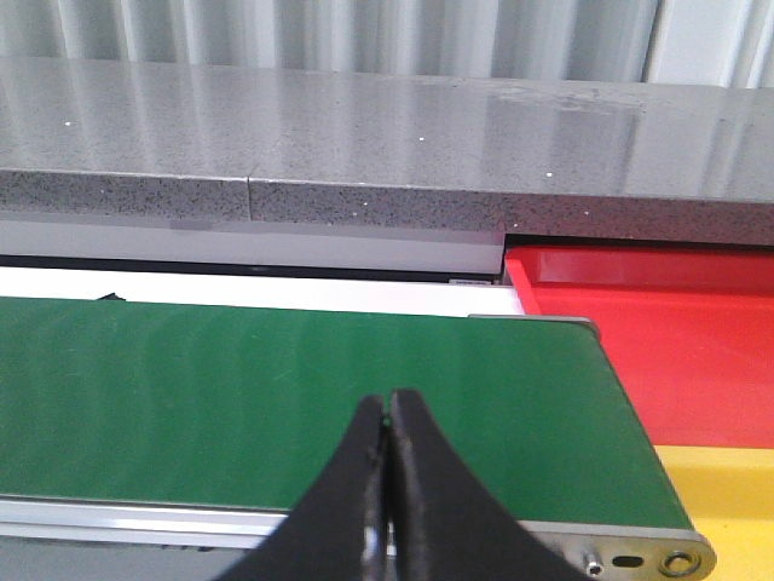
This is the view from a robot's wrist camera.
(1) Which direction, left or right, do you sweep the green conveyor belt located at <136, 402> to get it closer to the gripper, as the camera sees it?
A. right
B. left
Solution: A
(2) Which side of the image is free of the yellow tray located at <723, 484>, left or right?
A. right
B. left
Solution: B
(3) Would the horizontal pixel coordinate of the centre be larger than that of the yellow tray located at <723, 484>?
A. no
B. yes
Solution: A
